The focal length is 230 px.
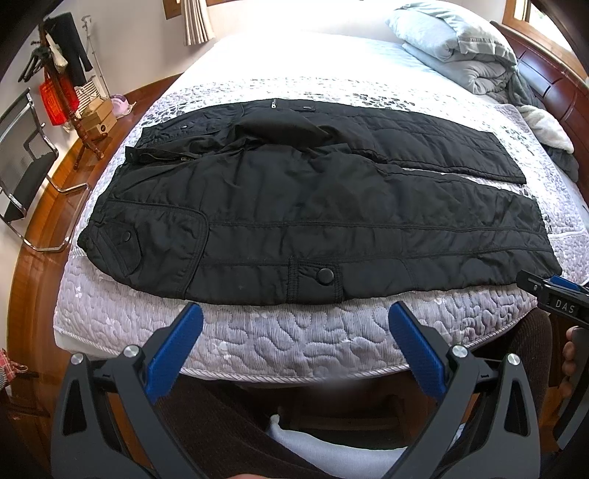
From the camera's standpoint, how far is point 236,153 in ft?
1.122

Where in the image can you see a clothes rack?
(60,91)

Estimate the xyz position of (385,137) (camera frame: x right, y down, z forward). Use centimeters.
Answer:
(18.6, -22.1, 40.8)

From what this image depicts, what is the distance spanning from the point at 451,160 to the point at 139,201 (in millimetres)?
600

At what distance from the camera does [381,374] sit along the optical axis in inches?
8.90

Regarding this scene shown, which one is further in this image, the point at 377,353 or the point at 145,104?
the point at 145,104

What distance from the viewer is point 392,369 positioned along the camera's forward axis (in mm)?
226

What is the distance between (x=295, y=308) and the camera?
253 millimetres

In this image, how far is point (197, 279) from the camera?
25.6 cm

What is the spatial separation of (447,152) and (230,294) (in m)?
0.506

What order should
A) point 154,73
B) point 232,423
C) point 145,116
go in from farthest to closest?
point 154,73
point 145,116
point 232,423

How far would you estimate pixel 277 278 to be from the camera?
257 mm

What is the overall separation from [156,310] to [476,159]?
27.44 inches

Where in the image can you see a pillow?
(457,48)

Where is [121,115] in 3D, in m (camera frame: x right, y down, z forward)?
(-1.971, -1.442, 1.664)

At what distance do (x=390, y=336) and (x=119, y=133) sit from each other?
2556 millimetres

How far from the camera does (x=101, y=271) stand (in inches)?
9.72

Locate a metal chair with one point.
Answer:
[26, 162]

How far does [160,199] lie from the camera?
0.290m

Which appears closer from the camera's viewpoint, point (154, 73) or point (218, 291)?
point (218, 291)

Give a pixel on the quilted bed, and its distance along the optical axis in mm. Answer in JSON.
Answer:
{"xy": [279, 339], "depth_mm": 238}
